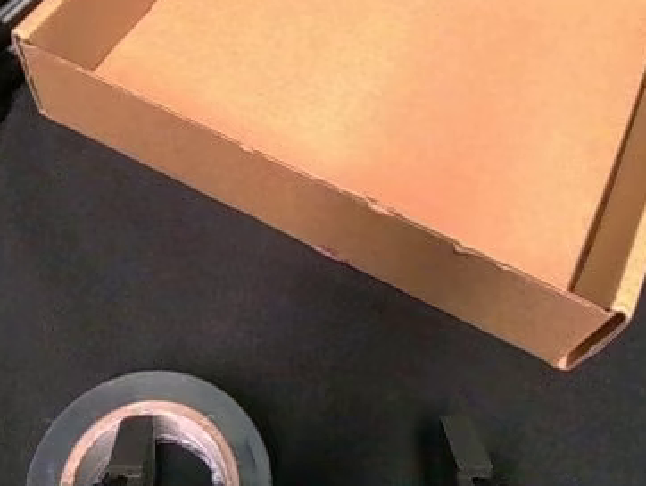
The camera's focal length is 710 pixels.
| the silver tape seen at 243,452 depth from viewpoint | 18 cm |
| larger camera distance the brown box seen at 375,75 or point 468,252 | The brown box seen at 375,75 |
| range to point 609,335 | 19 cm |
| camera-to-point 411,365 distance | 21 cm |
| depth to point 300,417 | 20 cm |
